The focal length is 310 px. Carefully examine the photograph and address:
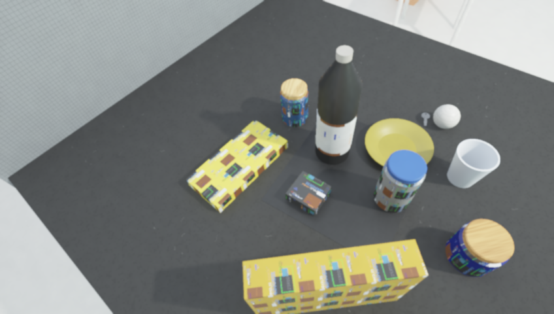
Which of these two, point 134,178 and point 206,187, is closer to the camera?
point 206,187

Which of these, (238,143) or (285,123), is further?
(285,123)

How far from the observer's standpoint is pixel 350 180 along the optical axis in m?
0.769

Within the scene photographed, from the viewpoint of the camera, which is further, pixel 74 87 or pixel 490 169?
pixel 74 87

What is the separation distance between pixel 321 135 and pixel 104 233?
56.0 cm

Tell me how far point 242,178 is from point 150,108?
16.48 inches

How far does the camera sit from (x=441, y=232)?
0.680m

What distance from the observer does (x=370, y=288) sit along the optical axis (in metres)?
0.490

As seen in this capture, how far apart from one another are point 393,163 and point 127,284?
61.0 centimetres

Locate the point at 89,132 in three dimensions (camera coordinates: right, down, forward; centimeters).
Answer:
(-55.5, -7.2, 92.4)

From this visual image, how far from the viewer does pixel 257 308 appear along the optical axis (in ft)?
1.720

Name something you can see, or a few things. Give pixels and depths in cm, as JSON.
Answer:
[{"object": "box", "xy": [236, 165], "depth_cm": 78.4}, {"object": "plate", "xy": [397, 139], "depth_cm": 82.4}, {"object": "ball", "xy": [446, 116], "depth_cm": 79.4}, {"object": "jar", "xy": [294, 102], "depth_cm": 79.5}]

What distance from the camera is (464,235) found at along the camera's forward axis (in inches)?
22.86

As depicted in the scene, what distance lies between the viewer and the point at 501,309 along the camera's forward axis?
0.589m

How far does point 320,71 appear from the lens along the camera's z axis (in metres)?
1.003

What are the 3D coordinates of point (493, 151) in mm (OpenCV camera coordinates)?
(472, -12, 682)

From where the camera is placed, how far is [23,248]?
1.564 metres

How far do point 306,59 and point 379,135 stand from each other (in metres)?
0.381
